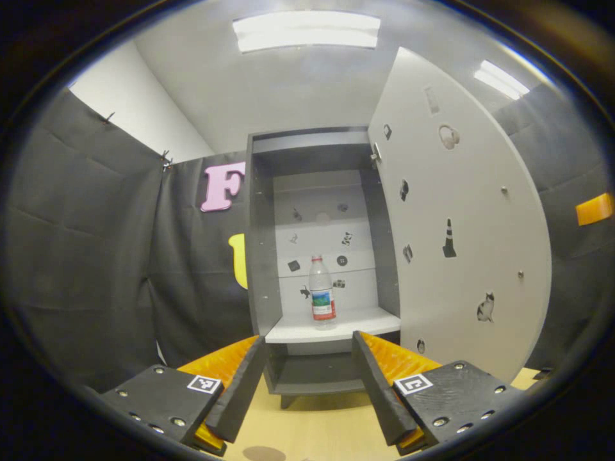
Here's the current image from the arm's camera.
what depth is the grey cabinet door at
I need it in mm. A rough figure will do. 200 mm
What's the camera depth reading for the spot at (157, 258)? I need it in mm. A rough figure will do. 908 mm
depth of the spot at (299, 111)
I need it in mm. A rough figure will do. 2109 mm
